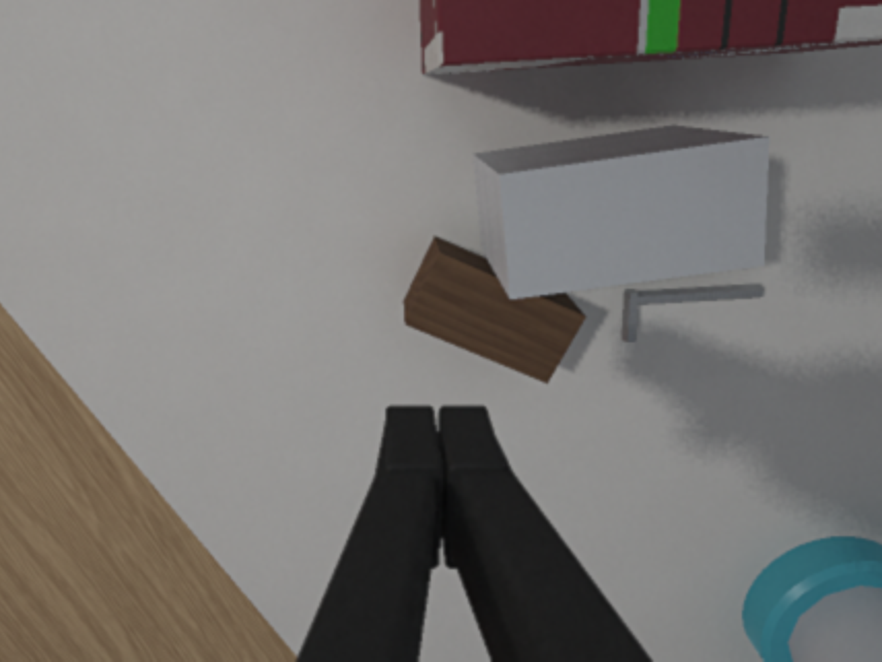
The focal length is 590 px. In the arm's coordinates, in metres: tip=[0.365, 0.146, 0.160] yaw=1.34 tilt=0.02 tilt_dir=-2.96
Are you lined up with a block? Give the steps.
Block: pixel (487, 314)
Spot straight below the gripper: (410, 252)
Error right in the picture ≈ 0.030 m
Error up in the picture ≈ -0.019 m
Picture right, in the arm's axes = (cos(yaw), sin(yaw)) = (cos(1.34), sin(1.34)) = (0.229, 0.973)
Picture up, in the arm's axes = (-sin(yaw), cos(yaw)) = (-0.973, 0.229)
Move = error right × picture right + error up × picture up = 0.030 × (0.229, 0.973) + (-0.019) × (-0.973, 0.229) = (0.025, 0.025) m
New position = tip + move = (0.365, 0.146) + (0.025, 0.025) = (0.390, 0.171) m
Distance to move = √(0.025² + 0.025²) = 0.035 m
Lined up (within 0.02 m)? 0.035 ≥ 0.02, so no
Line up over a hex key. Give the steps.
Hex key: pixel (679, 298)
Spot straight below the gripper: (410, 252)
Error right in the picture ≈ 0.120 m
Error up in the picture ≈ -0.019 m
Picture right, in the arm's axes = (cos(yaw), sin(yaw)) = (cos(1.34), sin(1.34)) = (0.229, 0.973)
Picture up, in the arm's axes = (-sin(yaw), cos(yaw)) = (-0.973, 0.229)
Move = error right × picture right + error up × picture up = 0.120 × (0.229, 0.973) + (-0.019) × (-0.973, 0.229) = (0.046, 0.112) m
New position = tip + move = (0.365, 0.146) + (0.046, 0.112) = (0.411, 0.258) m
Distance to move = √(0.046² + 0.112²) = 0.121 m
Lined up before the move (within 0.02 m)? 0.121 ≥ 0.02, so no
